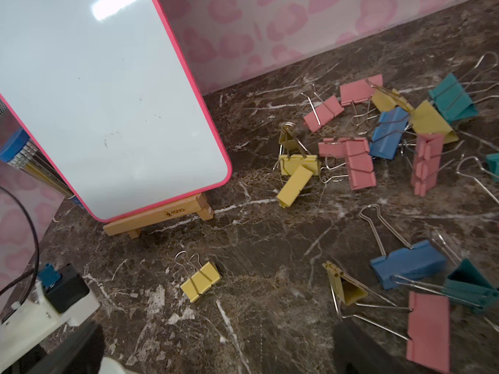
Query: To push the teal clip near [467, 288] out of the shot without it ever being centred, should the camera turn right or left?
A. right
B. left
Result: B.
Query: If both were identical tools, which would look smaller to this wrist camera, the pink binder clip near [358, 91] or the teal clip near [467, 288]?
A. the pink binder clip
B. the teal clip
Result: A.
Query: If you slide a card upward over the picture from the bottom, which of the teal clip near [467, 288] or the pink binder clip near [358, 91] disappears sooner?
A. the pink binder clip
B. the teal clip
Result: B.
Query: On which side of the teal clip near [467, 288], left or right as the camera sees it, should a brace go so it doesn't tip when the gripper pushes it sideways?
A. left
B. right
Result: B.
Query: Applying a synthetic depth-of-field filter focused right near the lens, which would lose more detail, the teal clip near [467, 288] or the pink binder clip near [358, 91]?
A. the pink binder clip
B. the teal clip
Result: A.
